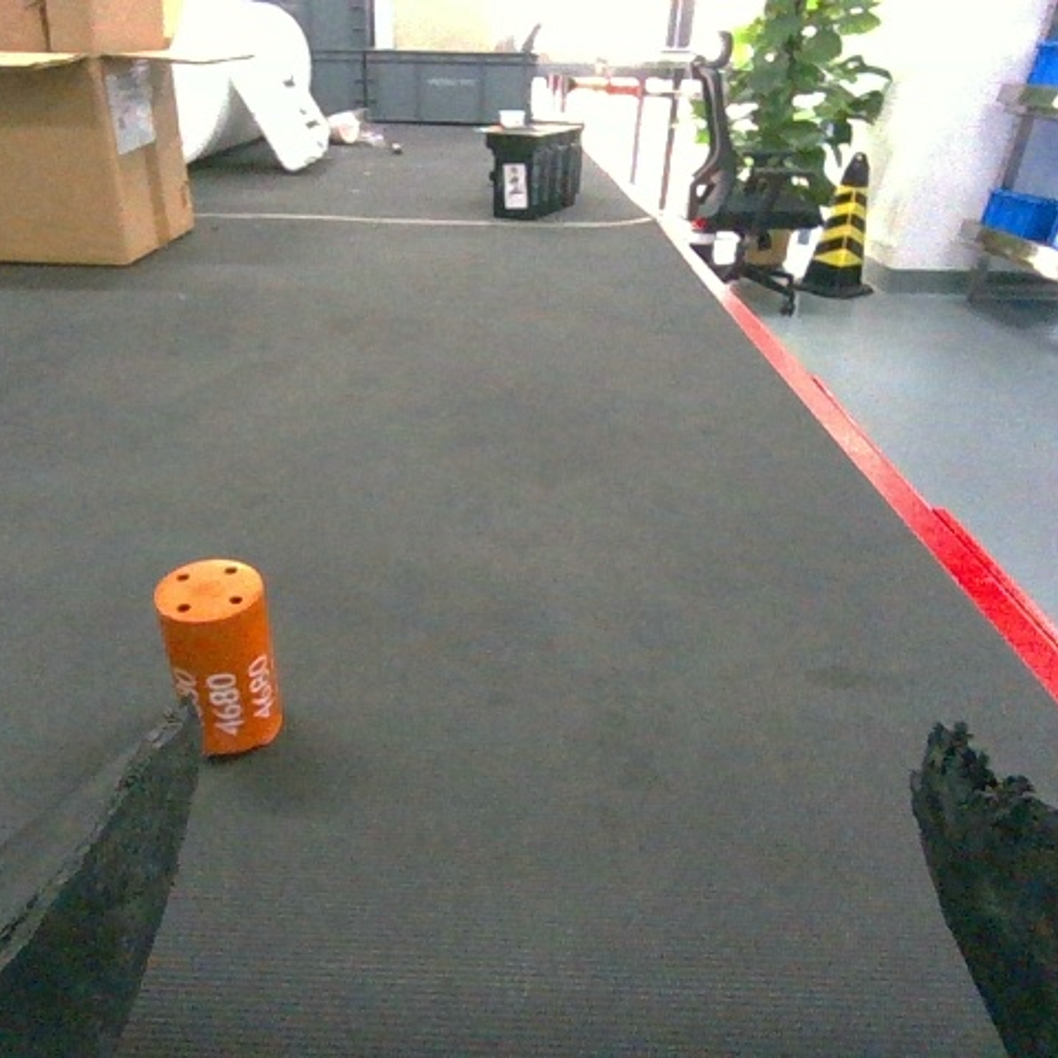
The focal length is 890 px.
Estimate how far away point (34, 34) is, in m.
1.041
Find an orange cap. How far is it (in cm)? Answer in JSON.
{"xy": [221, 660], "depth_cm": 36.4}
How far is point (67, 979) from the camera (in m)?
0.073
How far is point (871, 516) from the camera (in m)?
0.609
